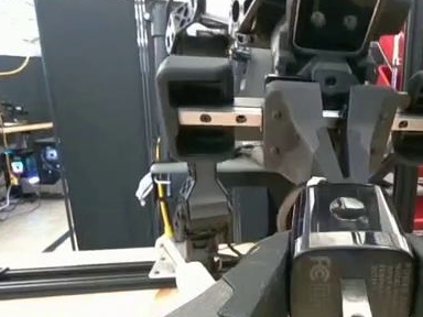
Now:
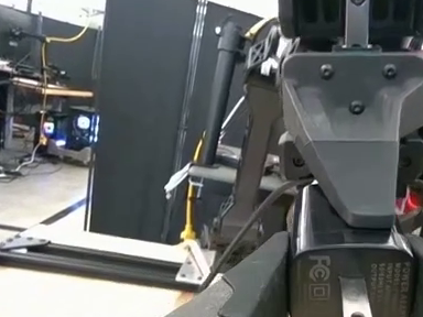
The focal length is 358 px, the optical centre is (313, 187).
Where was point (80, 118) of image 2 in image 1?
[48, 150]
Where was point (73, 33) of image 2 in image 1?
[16, 65]
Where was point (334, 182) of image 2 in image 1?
moved
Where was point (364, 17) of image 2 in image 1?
moved
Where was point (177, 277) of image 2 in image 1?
[151, 275]
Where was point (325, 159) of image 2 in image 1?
moved
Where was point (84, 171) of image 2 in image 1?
[62, 201]
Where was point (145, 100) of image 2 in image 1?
[105, 116]
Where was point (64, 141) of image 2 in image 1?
[37, 177]
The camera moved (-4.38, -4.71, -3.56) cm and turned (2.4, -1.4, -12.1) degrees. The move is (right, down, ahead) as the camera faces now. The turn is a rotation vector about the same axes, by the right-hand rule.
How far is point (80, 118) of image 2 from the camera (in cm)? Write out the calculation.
Match in image 1: (48, 150)
Lens distortion: too large to triangulate
Depth by eye ≈ 391.9 cm
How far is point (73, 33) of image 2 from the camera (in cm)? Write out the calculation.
Match in image 1: (16, 65)
Lens distortion: too large to triangulate
Depth by eye ≈ 360.4 cm
